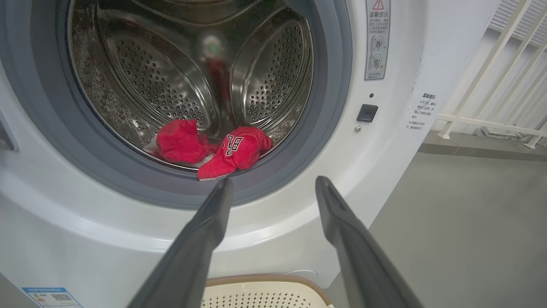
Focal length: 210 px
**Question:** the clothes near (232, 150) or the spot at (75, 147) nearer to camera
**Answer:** the spot at (75, 147)

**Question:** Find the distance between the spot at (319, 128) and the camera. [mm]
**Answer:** 262 millimetres

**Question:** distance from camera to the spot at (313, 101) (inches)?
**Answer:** 10.5 inches

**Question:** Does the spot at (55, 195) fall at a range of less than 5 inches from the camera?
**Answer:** no

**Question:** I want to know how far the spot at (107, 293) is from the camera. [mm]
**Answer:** 358 millimetres

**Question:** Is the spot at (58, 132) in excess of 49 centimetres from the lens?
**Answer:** no

